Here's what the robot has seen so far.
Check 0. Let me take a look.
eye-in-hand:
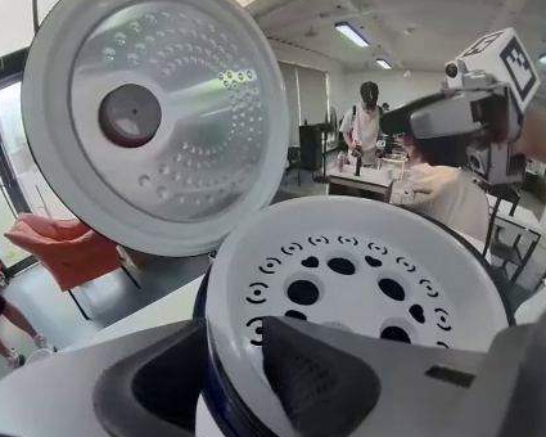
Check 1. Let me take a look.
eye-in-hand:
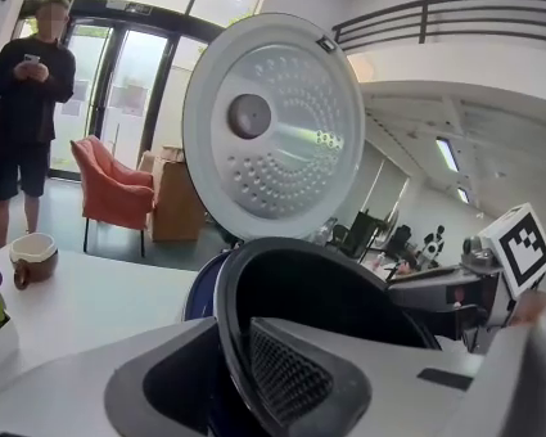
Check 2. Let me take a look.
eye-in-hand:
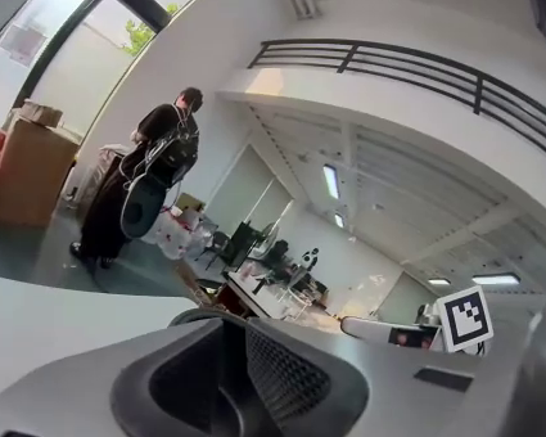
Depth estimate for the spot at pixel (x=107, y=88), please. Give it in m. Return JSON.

{"estimate_m": 1.61}

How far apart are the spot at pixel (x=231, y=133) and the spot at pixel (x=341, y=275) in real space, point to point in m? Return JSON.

{"estimate_m": 4.50}

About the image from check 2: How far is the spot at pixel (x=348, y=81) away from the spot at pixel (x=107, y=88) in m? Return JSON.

{"estimate_m": 2.82}

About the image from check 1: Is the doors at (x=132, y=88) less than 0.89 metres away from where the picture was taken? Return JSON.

{"estimate": false}

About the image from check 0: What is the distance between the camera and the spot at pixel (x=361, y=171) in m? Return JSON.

{"estimate_m": 1.90}

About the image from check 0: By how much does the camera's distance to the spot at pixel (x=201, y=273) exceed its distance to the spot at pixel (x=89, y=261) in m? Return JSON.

{"estimate_m": 0.52}

